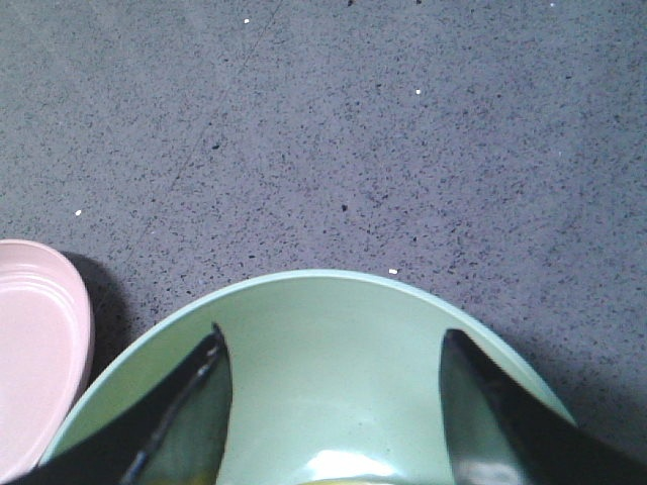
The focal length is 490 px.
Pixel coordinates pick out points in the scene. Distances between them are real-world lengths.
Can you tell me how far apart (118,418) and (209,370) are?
0.73 inches

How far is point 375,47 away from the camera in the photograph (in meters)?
0.430

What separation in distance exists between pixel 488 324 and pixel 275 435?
12.8 centimetres

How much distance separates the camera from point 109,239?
0.371m

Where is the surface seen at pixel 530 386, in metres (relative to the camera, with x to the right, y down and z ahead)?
(0.065, 0.050, 0.161)

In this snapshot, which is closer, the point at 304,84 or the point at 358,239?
the point at 358,239

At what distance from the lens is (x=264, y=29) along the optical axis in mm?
484

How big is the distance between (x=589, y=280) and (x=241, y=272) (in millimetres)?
209

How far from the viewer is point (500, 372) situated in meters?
0.091

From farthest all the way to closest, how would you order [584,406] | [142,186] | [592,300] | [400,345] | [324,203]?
[142,186]
[324,203]
[592,300]
[584,406]
[400,345]

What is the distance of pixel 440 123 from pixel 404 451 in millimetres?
231

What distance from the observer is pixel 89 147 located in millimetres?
441

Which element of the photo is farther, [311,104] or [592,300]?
[311,104]

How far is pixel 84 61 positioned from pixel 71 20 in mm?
100

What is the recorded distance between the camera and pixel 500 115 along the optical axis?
0.355 meters

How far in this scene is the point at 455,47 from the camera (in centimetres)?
40.7

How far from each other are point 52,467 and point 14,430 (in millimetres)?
284

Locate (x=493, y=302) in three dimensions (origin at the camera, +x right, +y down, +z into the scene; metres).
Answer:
(0.094, 0.040, 0.280)

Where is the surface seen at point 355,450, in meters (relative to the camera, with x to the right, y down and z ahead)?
(0.013, 0.104, 0.237)

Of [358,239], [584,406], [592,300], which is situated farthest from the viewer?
[358,239]

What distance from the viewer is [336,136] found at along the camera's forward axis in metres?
0.380

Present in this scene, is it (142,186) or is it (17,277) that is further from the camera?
(142,186)

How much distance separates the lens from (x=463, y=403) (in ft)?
0.295
